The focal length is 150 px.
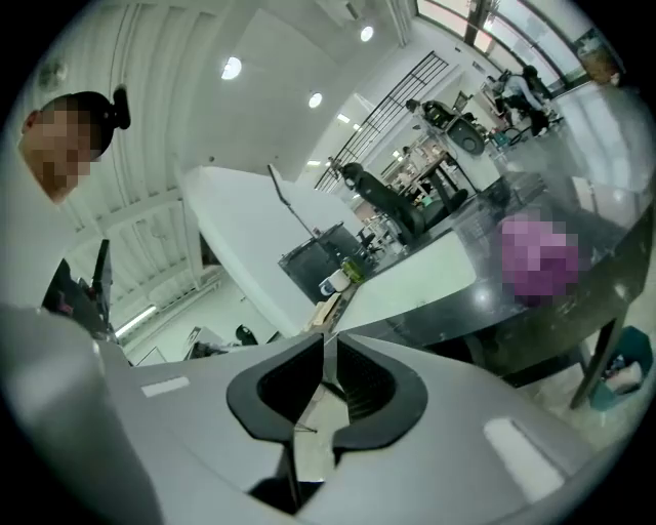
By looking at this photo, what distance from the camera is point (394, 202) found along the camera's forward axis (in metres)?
0.983

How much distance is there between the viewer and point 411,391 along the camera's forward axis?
43 millimetres

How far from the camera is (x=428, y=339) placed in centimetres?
18.9

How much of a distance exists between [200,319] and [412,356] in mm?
4502

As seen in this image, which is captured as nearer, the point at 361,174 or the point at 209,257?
the point at 361,174

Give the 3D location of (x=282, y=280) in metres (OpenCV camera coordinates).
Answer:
(-0.382, 0.172, 1.199)

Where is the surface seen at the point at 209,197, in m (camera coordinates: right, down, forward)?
(-1.086, -0.555, 1.136)

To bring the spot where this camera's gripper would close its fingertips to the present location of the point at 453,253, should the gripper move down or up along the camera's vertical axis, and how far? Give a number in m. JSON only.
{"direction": "up", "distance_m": 0.066}

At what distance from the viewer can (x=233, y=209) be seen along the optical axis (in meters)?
1.264

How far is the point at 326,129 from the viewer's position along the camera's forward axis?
4.738 m

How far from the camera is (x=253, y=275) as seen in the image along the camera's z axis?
1079 millimetres

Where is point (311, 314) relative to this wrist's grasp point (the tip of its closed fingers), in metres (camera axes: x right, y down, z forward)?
(-0.144, 0.383, 1.070)

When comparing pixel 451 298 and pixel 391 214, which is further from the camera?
pixel 391 214

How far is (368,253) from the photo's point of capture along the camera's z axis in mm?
2486

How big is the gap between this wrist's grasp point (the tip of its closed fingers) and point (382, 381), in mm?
57

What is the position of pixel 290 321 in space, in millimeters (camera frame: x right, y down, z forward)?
(-287, 453, 1060)

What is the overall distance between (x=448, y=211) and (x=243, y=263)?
149.0cm

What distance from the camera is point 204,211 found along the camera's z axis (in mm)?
1080

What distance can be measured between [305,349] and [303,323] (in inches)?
44.37

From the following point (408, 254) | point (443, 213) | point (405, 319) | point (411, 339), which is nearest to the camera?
point (411, 339)

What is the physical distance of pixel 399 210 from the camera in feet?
3.436

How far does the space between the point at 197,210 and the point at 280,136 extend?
4.755m

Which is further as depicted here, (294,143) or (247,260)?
(294,143)

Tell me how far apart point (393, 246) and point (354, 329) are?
0.374m

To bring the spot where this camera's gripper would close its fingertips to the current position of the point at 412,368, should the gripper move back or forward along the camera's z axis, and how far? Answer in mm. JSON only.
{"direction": "back", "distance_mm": 52}

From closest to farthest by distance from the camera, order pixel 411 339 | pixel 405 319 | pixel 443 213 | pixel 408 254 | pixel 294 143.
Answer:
pixel 411 339
pixel 405 319
pixel 408 254
pixel 443 213
pixel 294 143

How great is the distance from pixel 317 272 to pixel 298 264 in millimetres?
212
